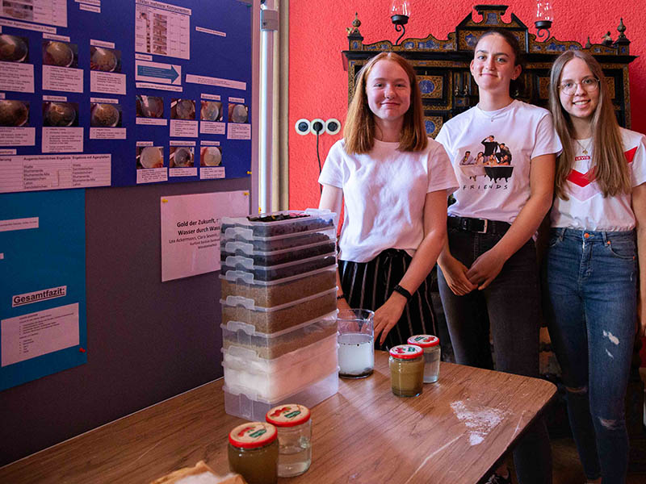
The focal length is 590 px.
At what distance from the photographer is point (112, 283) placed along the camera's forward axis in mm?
1158

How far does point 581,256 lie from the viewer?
2.03 m

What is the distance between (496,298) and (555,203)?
0.41 meters

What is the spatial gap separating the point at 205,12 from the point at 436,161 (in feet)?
2.46

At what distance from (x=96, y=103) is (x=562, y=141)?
1.62m

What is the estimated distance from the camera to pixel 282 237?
115 centimetres

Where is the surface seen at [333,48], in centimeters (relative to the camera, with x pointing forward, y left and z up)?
(356, -6, 116)

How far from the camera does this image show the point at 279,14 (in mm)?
3584

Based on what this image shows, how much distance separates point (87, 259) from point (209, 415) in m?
0.38

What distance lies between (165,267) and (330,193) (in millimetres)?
677

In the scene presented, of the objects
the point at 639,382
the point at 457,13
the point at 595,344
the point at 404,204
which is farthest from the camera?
the point at 457,13

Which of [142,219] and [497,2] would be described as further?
[497,2]

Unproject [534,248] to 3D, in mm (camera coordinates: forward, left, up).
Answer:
(2066, -737, -21)

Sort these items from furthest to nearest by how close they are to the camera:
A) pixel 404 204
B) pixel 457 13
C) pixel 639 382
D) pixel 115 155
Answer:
pixel 457 13, pixel 639 382, pixel 404 204, pixel 115 155

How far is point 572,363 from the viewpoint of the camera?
7.03ft

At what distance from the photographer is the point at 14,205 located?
3.22 ft

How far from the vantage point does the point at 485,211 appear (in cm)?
204

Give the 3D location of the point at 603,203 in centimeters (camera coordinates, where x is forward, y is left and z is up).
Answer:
(202, -96, 13)

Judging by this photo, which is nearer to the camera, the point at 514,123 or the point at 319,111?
the point at 514,123

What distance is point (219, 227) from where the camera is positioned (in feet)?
4.55

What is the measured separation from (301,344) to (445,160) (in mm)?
790

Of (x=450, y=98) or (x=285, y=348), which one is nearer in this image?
(x=285, y=348)

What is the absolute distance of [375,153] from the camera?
1728mm
